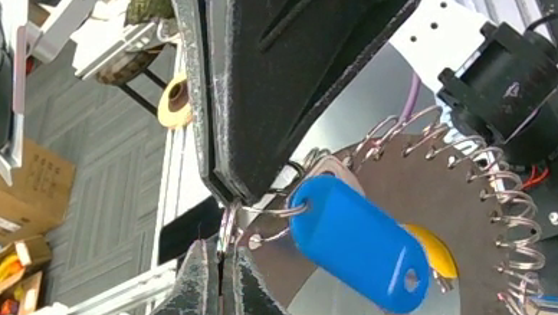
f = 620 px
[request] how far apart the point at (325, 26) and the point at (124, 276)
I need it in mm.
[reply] roughly 2358 mm
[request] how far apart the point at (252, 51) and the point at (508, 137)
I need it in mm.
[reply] roughly 408 mm
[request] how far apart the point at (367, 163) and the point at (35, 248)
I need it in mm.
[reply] roughly 2910 mm
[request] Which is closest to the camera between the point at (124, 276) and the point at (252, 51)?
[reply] the point at (252, 51)
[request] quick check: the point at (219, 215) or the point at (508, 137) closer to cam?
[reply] the point at (508, 137)
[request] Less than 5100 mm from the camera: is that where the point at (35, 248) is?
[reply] yes
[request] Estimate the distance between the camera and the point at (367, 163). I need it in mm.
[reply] roughly 185 mm
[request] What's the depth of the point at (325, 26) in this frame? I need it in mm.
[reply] roughly 168 mm
